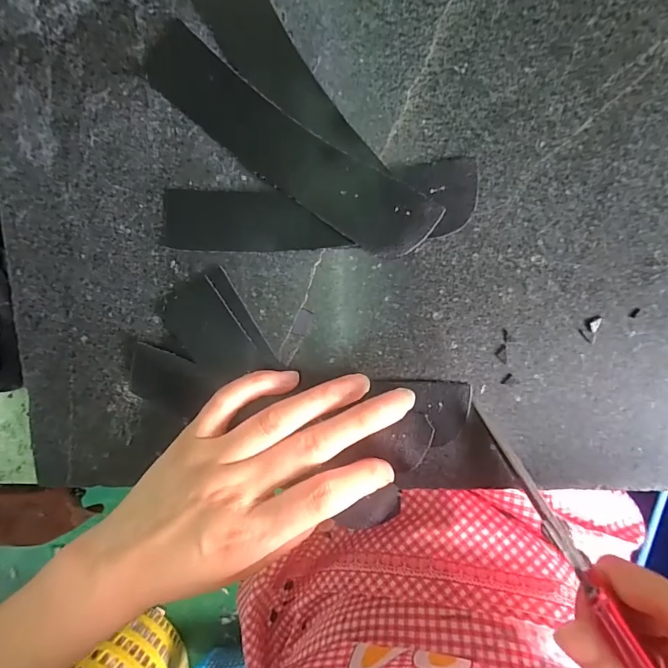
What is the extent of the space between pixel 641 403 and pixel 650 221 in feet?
0.291

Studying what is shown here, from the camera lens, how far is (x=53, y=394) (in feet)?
0.810

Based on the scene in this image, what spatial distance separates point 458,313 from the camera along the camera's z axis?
213 mm

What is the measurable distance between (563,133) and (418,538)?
275 millimetres

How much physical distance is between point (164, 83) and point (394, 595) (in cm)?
34.9

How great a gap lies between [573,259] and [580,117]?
0.067 meters

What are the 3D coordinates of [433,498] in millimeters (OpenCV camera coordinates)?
(76, 125, 314)

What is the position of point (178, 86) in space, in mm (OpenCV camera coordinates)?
(-82, -131, 217)

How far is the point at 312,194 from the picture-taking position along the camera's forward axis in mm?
208

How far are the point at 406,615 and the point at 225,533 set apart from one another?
0.161 m

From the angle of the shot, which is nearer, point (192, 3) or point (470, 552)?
point (192, 3)

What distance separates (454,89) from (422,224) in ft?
0.218

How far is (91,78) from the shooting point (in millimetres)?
225

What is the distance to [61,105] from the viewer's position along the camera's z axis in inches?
8.97

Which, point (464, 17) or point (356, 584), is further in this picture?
point (356, 584)

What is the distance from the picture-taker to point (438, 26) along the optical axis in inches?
7.83

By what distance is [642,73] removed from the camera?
19.0 cm

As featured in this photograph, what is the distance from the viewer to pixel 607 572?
0.682 ft

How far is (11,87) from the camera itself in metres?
0.231

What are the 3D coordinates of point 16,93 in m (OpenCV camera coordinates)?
(-0.179, -0.135, 0.231)

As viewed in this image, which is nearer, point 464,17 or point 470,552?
point 464,17
